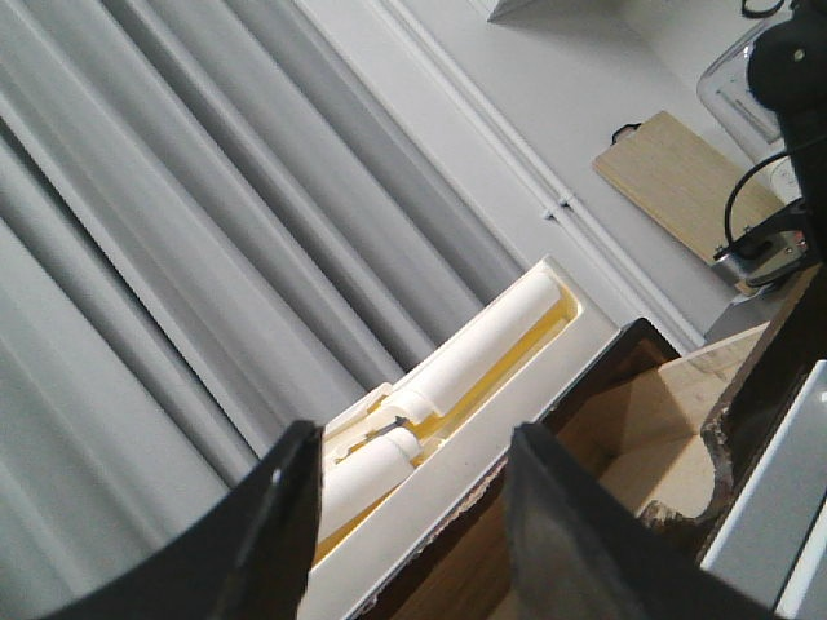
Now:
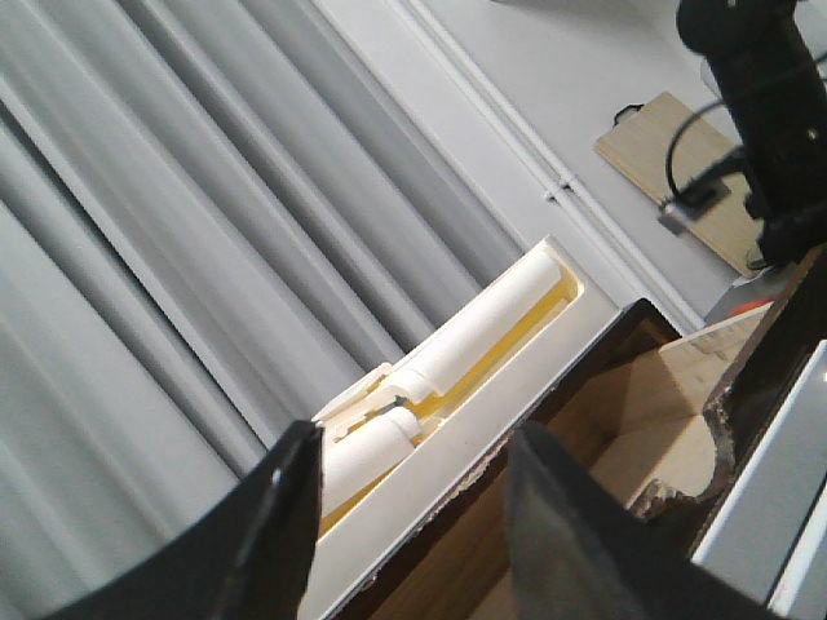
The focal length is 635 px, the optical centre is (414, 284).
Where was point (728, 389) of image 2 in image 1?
[725, 410]
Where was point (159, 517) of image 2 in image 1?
[157, 538]
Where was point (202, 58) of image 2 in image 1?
[204, 79]
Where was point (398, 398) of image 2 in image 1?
[398, 419]
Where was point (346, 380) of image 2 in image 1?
[347, 399]
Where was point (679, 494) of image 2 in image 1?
[678, 515]
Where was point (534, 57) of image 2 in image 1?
[532, 78]
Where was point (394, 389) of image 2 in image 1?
[394, 409]
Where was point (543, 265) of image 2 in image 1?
[542, 285]
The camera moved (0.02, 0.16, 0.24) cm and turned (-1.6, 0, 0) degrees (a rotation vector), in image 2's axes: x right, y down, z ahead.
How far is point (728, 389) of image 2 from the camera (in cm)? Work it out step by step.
Match in image 1: (725, 410)
Lens distortion: small
Corrected for the turn = (725, 410) rotated by (1.6, 0, 0) degrees = (723, 392)
Shift in x = 723 - 728 = -5 px, too small to triangulate
Depth: about 25.2 cm
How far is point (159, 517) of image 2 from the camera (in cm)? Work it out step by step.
Match in image 1: (157, 538)
Lens distortion: small
Corrected for the turn = (157, 538) rotated by (1.6, 0, 0) degrees = (160, 518)
Shift in x = 160 - 159 = 1 px, too small to triangulate
Depth: about 77.3 cm
